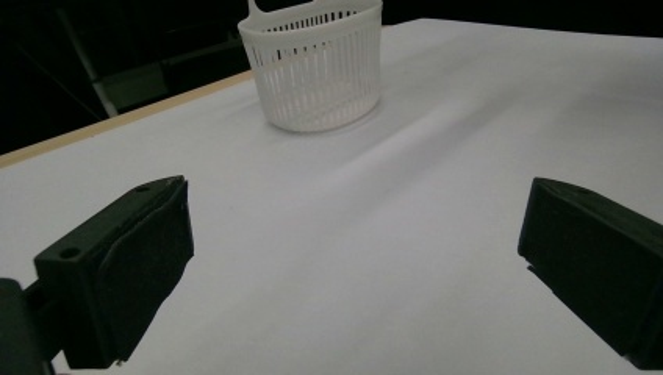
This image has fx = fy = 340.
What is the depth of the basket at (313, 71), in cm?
31.4
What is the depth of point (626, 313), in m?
0.066
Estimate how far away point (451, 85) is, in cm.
39.7
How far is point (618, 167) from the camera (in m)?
0.247
